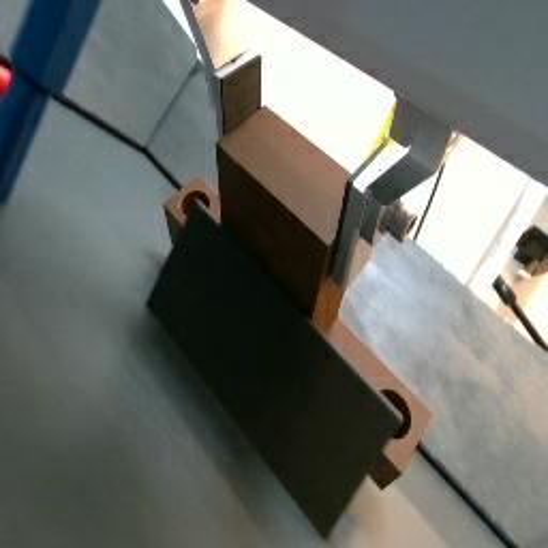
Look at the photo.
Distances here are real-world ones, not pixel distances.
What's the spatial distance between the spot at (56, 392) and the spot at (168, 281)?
76 millimeters
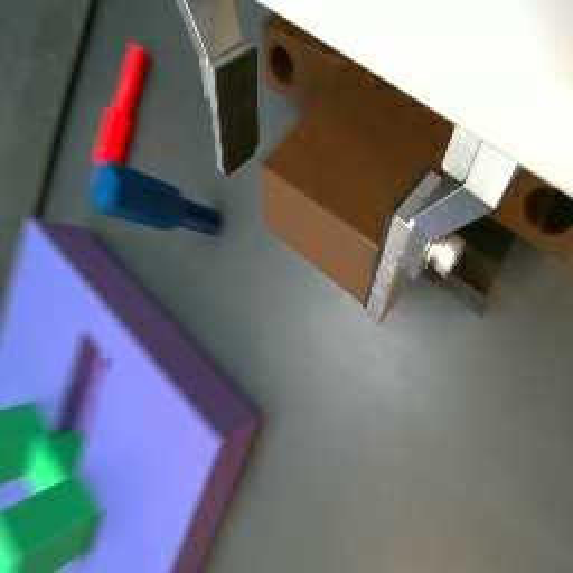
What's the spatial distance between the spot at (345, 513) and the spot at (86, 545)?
190 millimeters
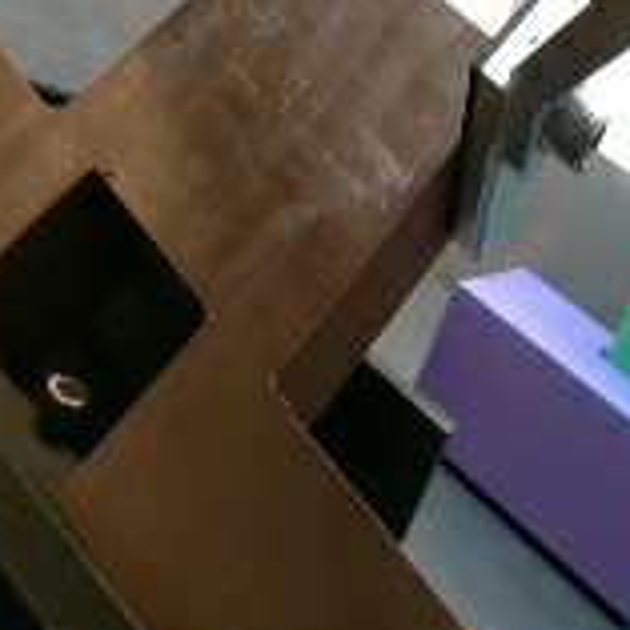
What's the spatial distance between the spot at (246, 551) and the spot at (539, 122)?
68 millimeters
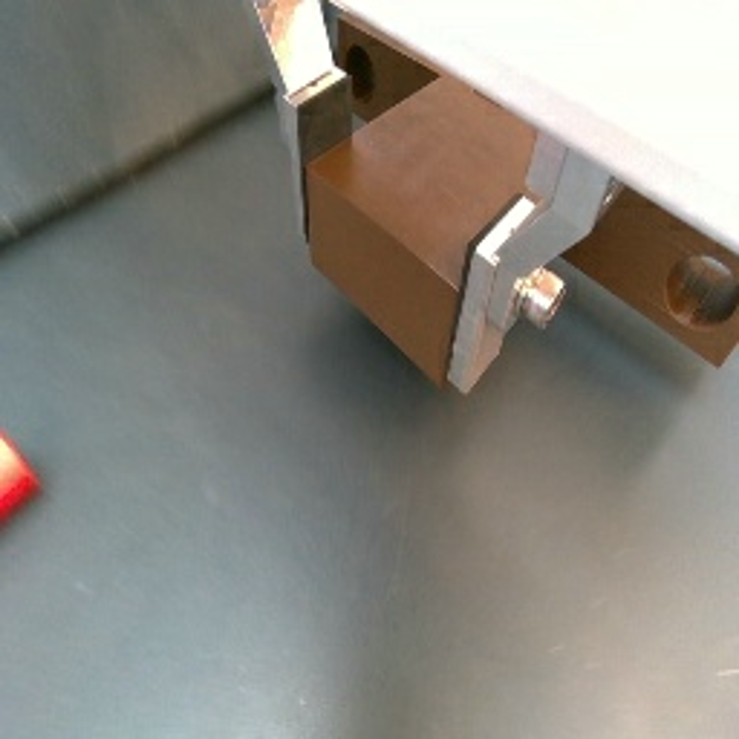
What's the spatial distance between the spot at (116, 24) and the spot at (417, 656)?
232 millimeters
